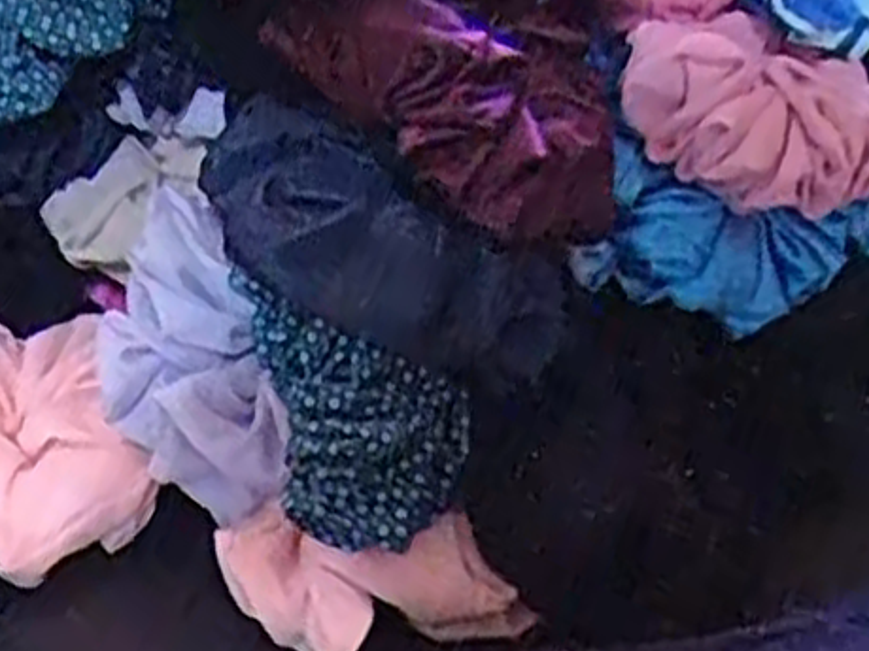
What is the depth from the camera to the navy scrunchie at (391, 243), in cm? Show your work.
Edges: (211, 147), (550, 363)
Real span across the view ≈ 12.4 cm
Span in pixels = √((550 - 211)² + (363 - 147)²) = 402 px
Focal length ≈ 1260 px
Distance from the camera = focal length · real span / span in pixels = 1260 · 12.4 / 402 = 38.9 cm
